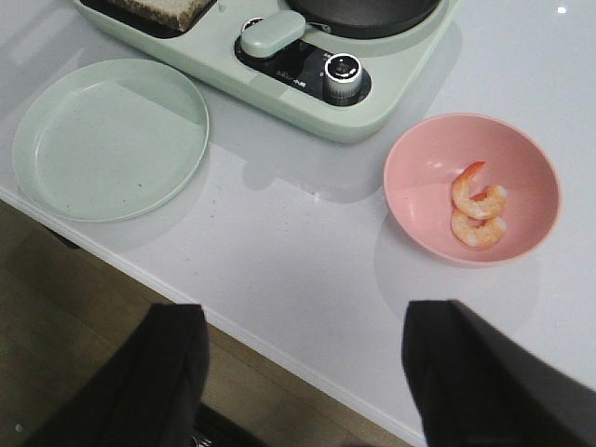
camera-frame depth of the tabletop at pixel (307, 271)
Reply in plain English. Depth: 39.6 cm.
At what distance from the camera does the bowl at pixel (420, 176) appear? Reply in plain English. Somewhere near 40.7 cm.
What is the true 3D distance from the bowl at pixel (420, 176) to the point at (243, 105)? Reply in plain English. roughly 19.3 cm
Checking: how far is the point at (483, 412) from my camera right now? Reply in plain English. Looks like 7.7 cm.
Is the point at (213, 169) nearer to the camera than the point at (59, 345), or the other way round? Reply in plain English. the point at (213, 169)
